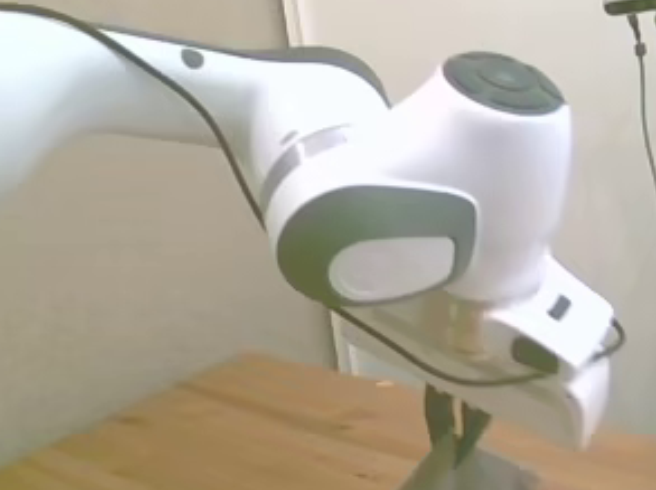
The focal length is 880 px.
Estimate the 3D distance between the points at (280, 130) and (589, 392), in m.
0.251
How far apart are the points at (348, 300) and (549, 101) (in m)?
0.152
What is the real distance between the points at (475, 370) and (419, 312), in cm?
6.6
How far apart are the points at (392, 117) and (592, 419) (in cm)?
24.1
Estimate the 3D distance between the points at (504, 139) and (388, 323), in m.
0.211
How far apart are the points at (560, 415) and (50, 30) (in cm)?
38.6
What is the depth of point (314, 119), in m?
0.497
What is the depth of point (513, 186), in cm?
47.5
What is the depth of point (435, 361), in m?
0.623
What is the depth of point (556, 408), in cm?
58.1
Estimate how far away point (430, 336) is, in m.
0.615
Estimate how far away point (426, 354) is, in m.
0.625
